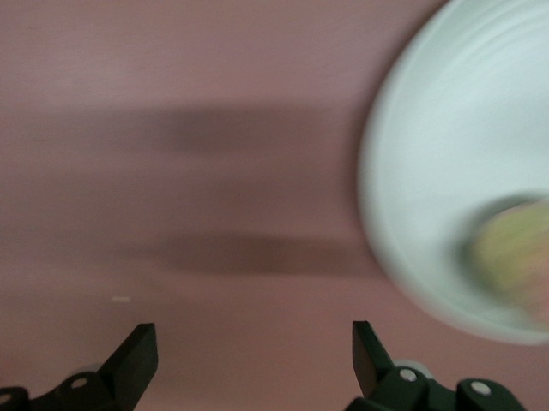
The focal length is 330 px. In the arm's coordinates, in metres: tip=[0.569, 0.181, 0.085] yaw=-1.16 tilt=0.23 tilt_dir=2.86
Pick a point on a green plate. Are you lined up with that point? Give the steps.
Green plate: at (446, 145)
Where the gripper would land: (277, 254)
Error right in the picture ~ 0.107 m
Error up in the picture ~ 0.080 m
Picture right, in the arm's axes = (cos(yaw), sin(yaw)) = (cos(-1.16), sin(-1.16)) = (0.399, -0.917)
Picture up, in the arm's axes = (-sin(yaw), cos(yaw)) = (0.917, 0.399)
Move = error right * picture right + error up * picture up = 0.107 * (0.399, -0.917) + 0.080 * (0.917, 0.399) = (0.116, -0.066) m
Target = tip + move = (0.569, 0.181) + (0.116, -0.066) = (0.685, 0.115) m
Distance to move = sqrt(0.116**2 + (-0.066)**2) = 0.133 m
Lined up (within 0.02 m)? 0.133 >= 0.02, so no
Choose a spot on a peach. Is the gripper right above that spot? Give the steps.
Peach: at (515, 257)
Where the gripper would land: (277, 254)
Error right in the picture ~ 0.145 m
Error up in the picture ~ 0.019 m
Picture right, in the arm's axes = (cos(yaw), sin(yaw)) = (cos(-1.16), sin(-1.16)) = (0.399, -0.917)
Picture up, in the arm's axes = (-sin(yaw), cos(yaw)) = (0.917, 0.399)
Move = error right * picture right + error up * picture up = 0.145 * (0.399, -0.917) + 0.019 * (0.917, 0.399) = (0.075, -0.125) m
Target = tip + move = (0.569, 0.181) + (0.075, -0.125) = (0.644, 0.056) m
Distance to move = sqrt(0.075**2 + (-0.125)**2) = 0.146 m
Lined up (within 0.02 m)? 0.146 >= 0.02, so no
